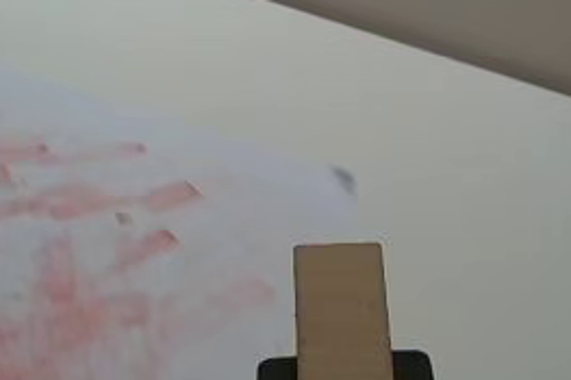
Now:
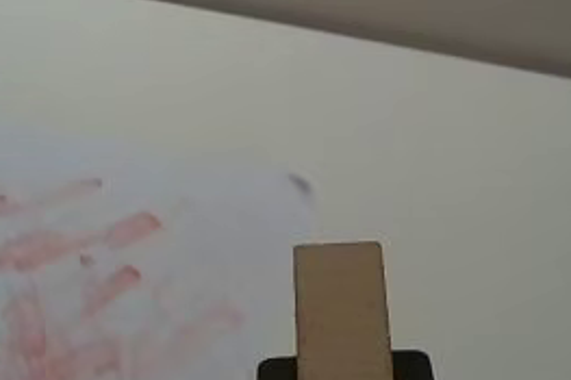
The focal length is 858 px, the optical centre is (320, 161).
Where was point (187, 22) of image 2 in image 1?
[242, 15]
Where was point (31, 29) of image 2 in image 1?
out of view
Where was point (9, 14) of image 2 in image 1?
out of view
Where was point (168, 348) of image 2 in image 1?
[197, 312]
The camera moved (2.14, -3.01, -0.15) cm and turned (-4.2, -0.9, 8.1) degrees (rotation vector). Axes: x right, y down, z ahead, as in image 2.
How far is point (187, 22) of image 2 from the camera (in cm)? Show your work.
In image 1: (242, 15)
Lens distortion: small
With the camera's turn undone = (242, 15) rotated by (4.2, 0.9, -8.1) degrees = (230, -38)
Parallax in y = -38 - 22 = -60 px
Pixels from centre = -38 - 161 = -199 px
Depth = (focal length * move down - pixels from centre * move ahead) / parallax = (858 * (-3.01) - (-199) * (-0.15)) / (-60) = (-2582.58 - 29.85) / (-60) = -2612.43 / (-60) = 43.5 cm
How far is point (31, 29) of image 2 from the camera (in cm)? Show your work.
In image 1: out of view, so can't triangulate
Estimated depth: about 42.7 cm
